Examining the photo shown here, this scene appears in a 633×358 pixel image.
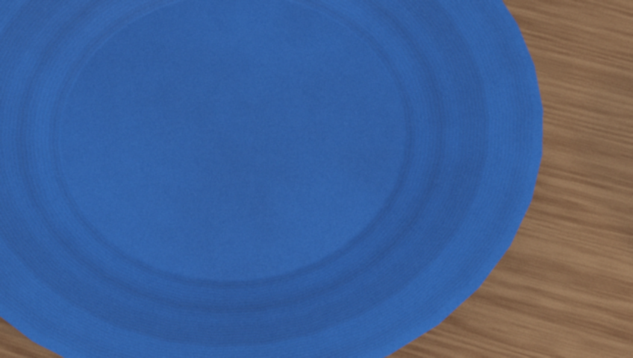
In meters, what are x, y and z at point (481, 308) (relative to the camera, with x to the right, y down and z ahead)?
(0.050, 0.040, 0.349)

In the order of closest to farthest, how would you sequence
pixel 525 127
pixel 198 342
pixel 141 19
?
pixel 198 342
pixel 525 127
pixel 141 19

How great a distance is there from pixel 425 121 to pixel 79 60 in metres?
0.118

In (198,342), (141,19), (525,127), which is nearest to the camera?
(198,342)

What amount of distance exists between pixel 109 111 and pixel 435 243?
0.384ft

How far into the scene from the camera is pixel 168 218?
358 mm

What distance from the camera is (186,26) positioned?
397mm

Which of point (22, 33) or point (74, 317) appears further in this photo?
point (22, 33)

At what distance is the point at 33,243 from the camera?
34.2 cm

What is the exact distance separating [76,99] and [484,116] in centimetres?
13.5

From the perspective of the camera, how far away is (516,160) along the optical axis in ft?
1.163

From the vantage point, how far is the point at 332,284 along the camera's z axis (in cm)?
34.3

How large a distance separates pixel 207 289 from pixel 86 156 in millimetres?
63

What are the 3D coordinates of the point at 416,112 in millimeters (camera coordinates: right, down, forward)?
(33, -22, 379)

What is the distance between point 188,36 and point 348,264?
10.3cm

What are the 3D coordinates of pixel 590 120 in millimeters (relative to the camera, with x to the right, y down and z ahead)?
(93, -20, 387)

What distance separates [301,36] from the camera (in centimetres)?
39.6

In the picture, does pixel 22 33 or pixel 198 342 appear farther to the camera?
pixel 22 33

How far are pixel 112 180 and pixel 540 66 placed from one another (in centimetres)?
15.2

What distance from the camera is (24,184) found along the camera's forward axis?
35.6cm

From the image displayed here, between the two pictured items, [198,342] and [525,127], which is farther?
[525,127]

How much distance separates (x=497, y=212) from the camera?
1.131ft

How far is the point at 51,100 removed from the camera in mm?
377
